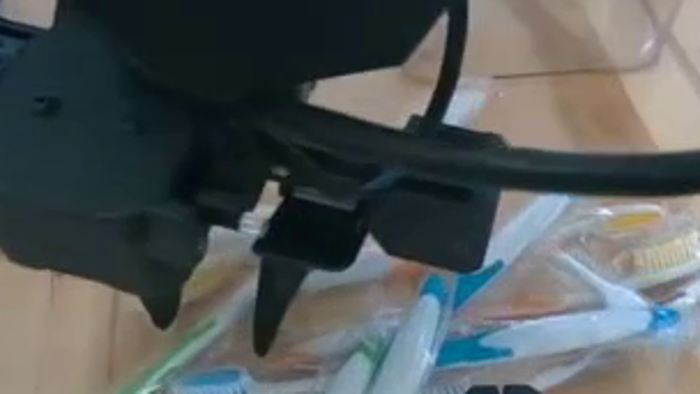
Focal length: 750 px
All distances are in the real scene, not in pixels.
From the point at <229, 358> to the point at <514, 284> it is eleven centimetres.
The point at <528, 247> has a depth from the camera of twenty-nine centimetres.
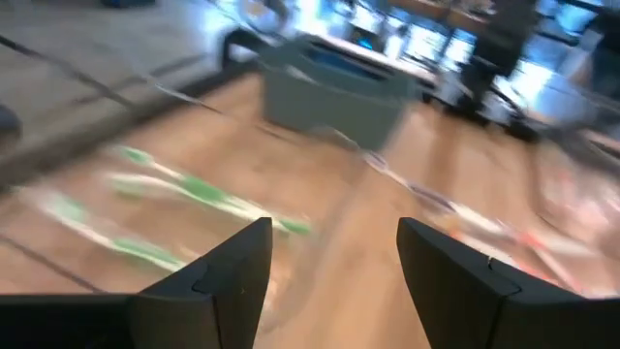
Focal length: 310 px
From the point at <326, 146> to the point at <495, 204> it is twenty-three centimetres.
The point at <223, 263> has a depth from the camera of seven centimetres.
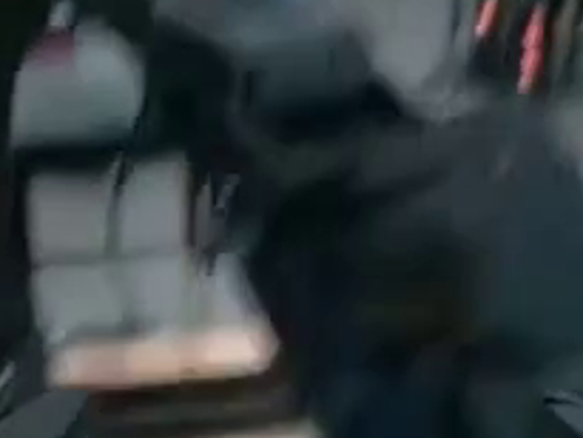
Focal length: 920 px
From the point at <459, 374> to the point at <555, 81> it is four hundred eighty-nine centimetres.
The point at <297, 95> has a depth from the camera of thirty-one centimetres.
